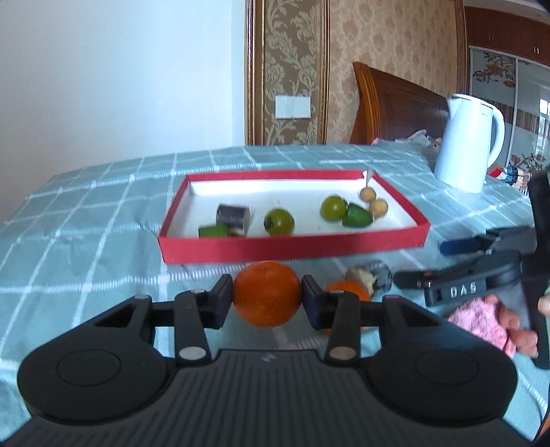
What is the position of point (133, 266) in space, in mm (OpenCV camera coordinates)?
(-141, 51, 238)

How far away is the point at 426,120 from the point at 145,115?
1.744 m

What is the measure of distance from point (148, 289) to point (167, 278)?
0.89 inches

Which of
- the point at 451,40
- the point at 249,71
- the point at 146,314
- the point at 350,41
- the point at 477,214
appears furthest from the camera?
the point at 451,40

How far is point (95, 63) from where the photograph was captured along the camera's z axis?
21.85 inches

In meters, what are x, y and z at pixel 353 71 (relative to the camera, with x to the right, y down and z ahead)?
(0.428, -0.733, 1.084)

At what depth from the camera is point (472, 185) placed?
467 millimetres

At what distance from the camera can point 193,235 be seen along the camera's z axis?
0.962 ft

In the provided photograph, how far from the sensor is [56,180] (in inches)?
18.73

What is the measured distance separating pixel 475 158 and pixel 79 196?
0.855 meters

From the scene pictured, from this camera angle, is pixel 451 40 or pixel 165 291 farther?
pixel 451 40

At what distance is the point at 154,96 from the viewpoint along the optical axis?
717 millimetres

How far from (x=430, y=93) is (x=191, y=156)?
6.338ft

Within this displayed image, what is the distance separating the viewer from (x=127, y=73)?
2.077 feet

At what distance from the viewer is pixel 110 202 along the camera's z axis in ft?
1.222

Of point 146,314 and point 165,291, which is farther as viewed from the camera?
point 165,291

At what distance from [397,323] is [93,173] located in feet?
2.140

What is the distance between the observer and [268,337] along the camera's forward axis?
0.578ft

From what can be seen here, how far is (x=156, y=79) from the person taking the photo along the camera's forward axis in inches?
27.41

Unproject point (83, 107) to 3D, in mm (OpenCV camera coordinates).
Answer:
(-586, -351, 599)

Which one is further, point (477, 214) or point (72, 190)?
point (72, 190)

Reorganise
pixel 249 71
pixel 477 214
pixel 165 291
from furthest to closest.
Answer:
pixel 249 71
pixel 477 214
pixel 165 291

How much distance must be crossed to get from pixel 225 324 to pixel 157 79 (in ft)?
2.666
